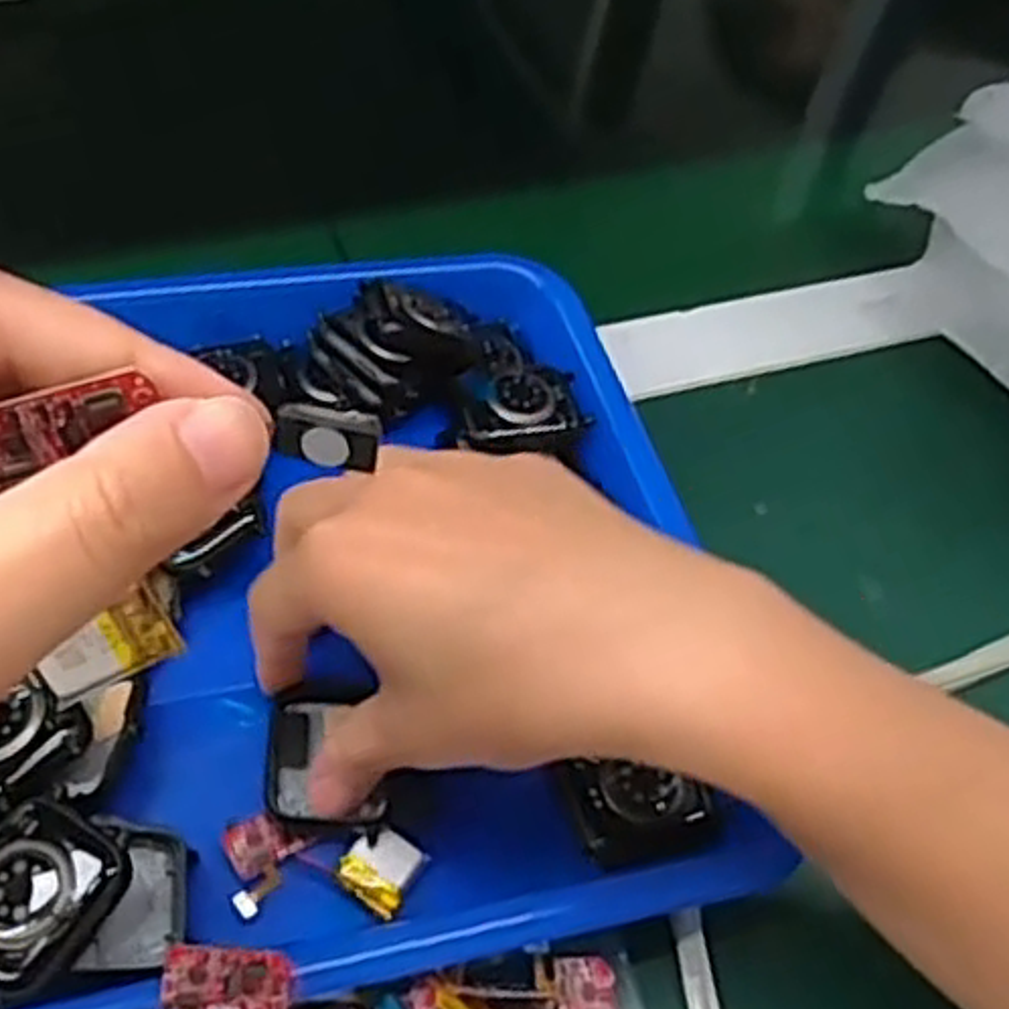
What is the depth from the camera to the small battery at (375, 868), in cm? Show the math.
Edges: (406, 838), (354, 901)
True span across the view ≈ 2.2 cm
Span in the image = sqrt((406 - 354)^2 + (901 - 838)^2) = 82 px
Focal length ≈ 1200 px
Depth = focal length * true span / span in the image = 1200 * 2.2 / 82 = 32.2 cm
